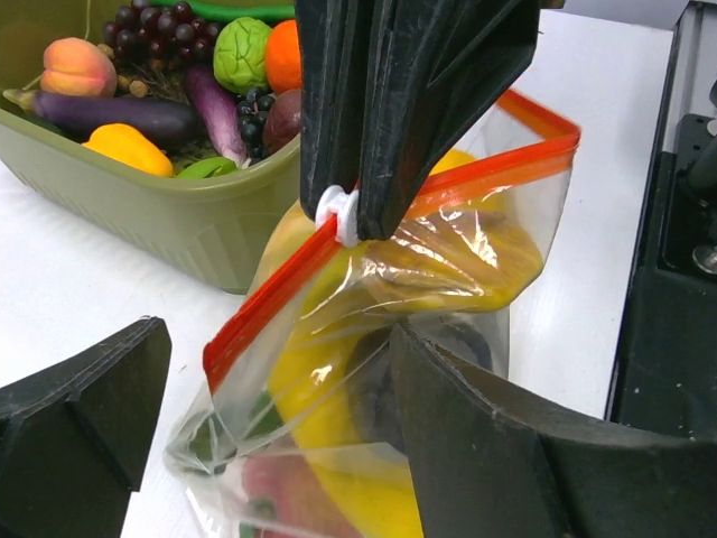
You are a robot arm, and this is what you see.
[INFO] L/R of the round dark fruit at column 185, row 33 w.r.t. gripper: left
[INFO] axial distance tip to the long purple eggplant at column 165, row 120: 31.6 cm
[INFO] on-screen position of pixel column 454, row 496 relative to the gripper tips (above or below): below
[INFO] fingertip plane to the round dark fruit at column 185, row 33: 40.8 cm
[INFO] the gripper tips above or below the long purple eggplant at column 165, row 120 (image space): below
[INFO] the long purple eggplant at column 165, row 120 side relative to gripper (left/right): left
